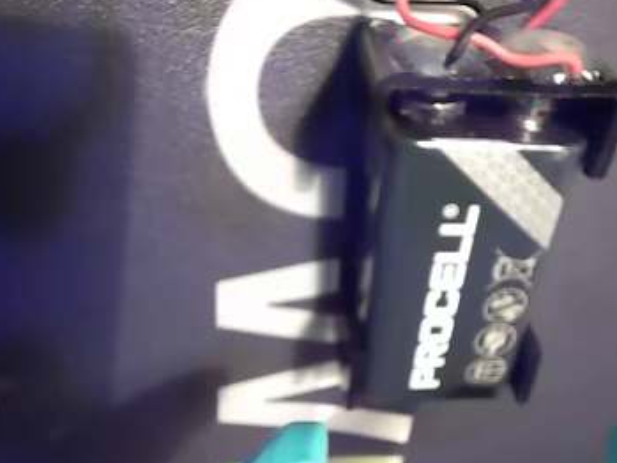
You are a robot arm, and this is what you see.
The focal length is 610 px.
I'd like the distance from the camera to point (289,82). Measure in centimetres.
Roughly 12.5 centimetres from the viewpoint.
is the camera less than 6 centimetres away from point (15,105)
No
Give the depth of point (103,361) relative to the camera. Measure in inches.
Roughly 5.6 inches.
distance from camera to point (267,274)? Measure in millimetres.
Approximately 141 millimetres.
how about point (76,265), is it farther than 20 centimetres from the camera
No
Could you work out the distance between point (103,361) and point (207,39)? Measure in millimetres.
I'd say 77 millimetres.
